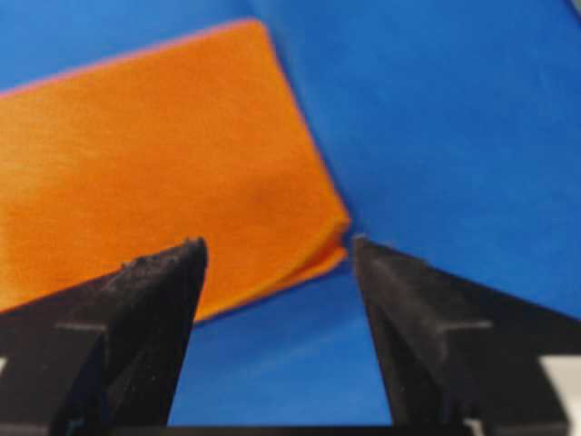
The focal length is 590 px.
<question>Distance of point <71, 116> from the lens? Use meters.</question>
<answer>~0.314 meters</answer>
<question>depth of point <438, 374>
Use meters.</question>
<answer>~0.090 meters</answer>
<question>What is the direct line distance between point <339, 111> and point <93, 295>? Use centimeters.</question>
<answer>~23.1 centimeters</answer>
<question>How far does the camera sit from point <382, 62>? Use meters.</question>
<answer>~0.323 meters</answer>
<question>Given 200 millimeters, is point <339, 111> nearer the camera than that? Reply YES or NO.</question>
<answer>NO</answer>
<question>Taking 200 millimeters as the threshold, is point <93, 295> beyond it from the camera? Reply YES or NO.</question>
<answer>NO</answer>
